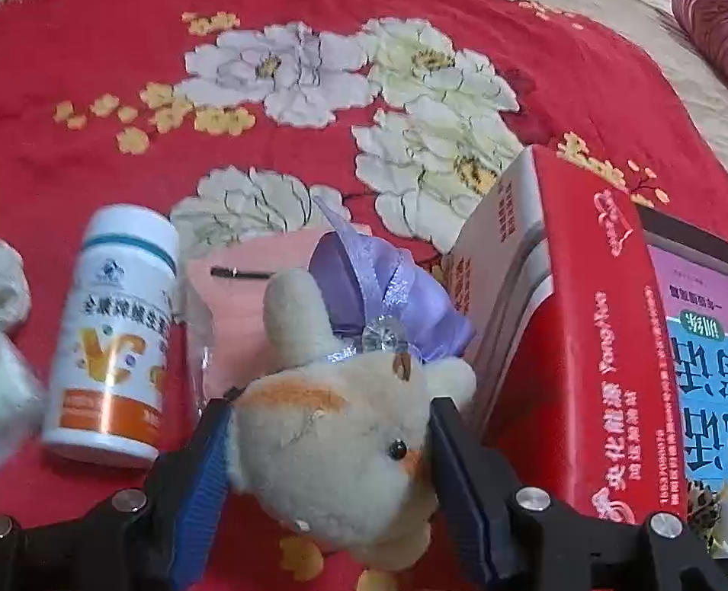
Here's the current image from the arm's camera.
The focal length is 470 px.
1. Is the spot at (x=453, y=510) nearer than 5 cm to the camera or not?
No
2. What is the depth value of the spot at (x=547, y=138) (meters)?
The depth is 0.351 m.
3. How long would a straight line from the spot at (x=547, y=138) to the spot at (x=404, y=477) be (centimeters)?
Straight line: 33.5 cm.
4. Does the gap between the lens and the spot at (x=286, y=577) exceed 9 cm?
Yes
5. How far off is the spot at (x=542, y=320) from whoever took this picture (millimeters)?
Approximately 145 mm.
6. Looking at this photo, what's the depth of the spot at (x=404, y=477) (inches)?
The spot at (x=404, y=477) sits about 3.9 in away.
